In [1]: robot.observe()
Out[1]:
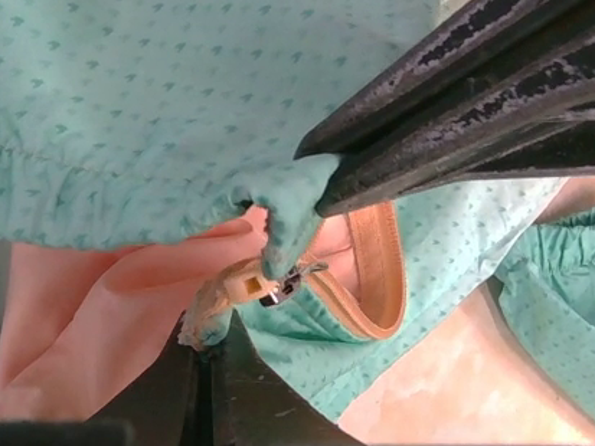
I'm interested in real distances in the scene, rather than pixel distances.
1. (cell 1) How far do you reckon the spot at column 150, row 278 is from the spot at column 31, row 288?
Around 39 mm
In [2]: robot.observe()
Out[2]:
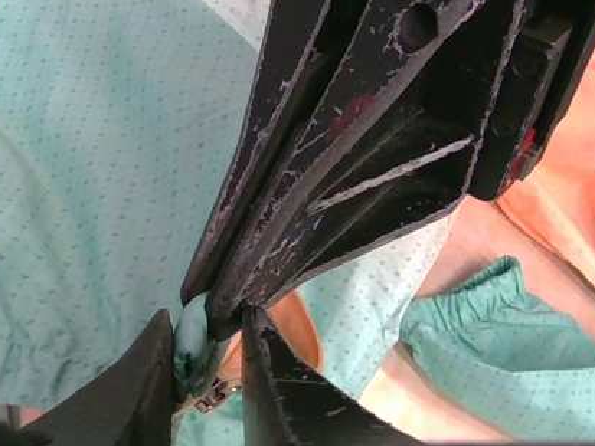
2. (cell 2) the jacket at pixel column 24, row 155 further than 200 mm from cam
Yes
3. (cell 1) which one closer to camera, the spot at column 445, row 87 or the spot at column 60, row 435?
The spot at column 60, row 435
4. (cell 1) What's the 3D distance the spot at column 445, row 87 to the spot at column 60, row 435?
Around 82 mm
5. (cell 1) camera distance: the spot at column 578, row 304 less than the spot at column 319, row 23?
No
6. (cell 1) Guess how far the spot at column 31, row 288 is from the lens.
Around 185 mm
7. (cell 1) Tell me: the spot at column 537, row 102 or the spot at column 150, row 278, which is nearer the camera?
The spot at column 537, row 102
